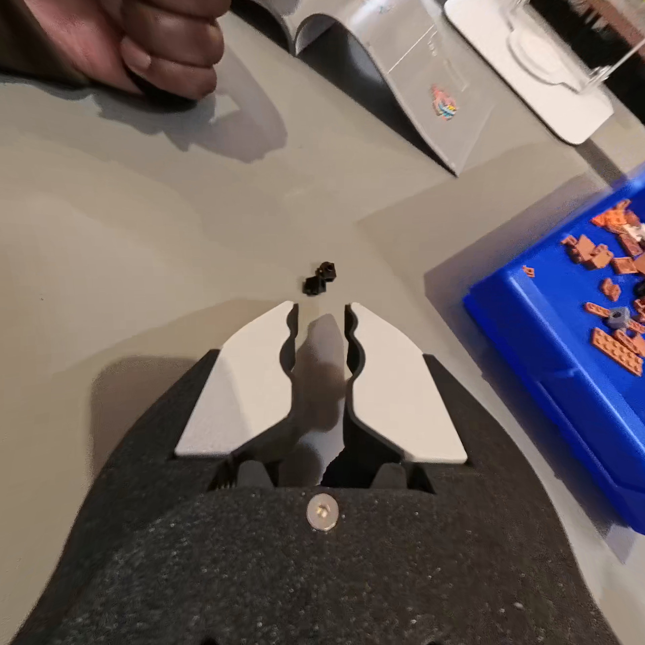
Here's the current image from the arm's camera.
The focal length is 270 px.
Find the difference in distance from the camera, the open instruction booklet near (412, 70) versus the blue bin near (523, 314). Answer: About 8.0 centimetres
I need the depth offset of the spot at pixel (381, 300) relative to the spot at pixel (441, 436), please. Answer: About 11.1 centimetres
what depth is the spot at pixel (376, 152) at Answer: About 21.8 centimetres
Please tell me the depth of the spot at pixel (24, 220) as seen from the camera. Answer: About 13.5 centimetres
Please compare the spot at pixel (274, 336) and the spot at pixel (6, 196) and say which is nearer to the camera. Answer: The spot at pixel (274, 336)
